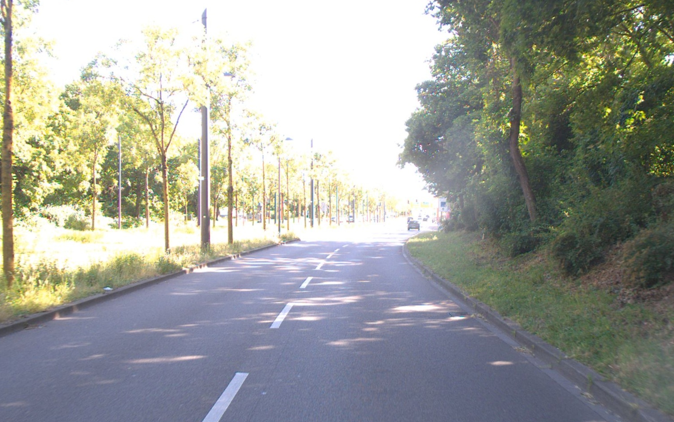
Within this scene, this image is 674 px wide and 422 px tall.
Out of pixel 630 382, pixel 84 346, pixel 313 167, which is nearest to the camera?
pixel 630 382

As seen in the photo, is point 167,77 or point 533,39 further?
point 167,77

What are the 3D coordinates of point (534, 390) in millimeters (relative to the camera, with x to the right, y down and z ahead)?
(1822, 1577, 6571)

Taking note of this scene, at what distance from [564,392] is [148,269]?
12006 millimetres

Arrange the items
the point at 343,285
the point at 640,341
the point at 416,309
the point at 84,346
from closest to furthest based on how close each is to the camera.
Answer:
the point at 640,341
the point at 84,346
the point at 416,309
the point at 343,285

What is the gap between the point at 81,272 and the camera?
1526cm

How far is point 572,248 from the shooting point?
1310 centimetres

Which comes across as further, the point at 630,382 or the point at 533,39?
the point at 533,39

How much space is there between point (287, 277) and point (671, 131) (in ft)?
38.7

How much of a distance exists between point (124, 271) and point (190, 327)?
605 centimetres

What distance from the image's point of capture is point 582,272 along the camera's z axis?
510 inches

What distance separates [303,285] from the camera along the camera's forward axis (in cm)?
1665

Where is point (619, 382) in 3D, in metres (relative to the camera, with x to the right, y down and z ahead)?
(2.52, 1.45, 6.34)

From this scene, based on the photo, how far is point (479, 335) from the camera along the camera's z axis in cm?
975

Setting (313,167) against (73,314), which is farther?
(313,167)

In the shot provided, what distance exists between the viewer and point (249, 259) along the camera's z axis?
2623 cm

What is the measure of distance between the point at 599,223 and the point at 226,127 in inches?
877

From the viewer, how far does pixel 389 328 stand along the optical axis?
33.7ft

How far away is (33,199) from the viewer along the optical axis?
56.2 m

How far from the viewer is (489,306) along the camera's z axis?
472 inches

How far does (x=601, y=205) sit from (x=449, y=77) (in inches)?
1091

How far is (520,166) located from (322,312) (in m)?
8.84

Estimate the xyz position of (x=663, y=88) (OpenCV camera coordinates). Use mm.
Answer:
(8786, -3133, 19122)
